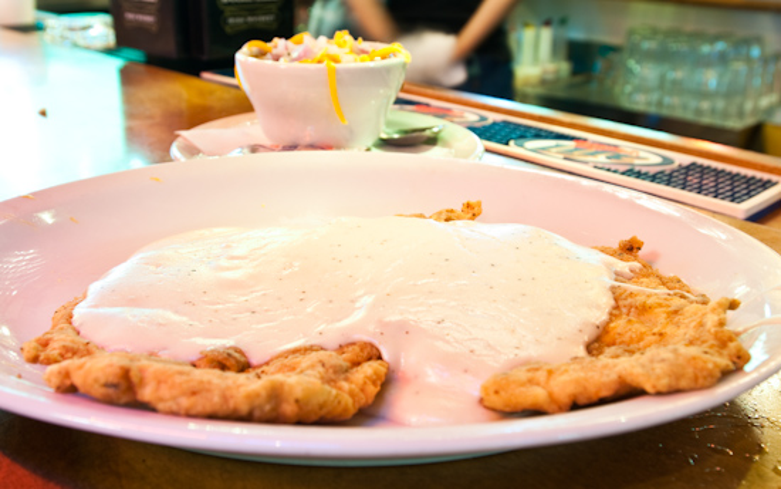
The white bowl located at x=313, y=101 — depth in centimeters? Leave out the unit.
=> 56.6
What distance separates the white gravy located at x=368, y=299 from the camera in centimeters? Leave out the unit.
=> 38.3
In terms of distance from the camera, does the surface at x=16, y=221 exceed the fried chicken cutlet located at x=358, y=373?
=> Yes
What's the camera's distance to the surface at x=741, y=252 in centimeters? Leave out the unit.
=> 41.1
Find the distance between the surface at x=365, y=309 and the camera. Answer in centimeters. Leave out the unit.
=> 38.0
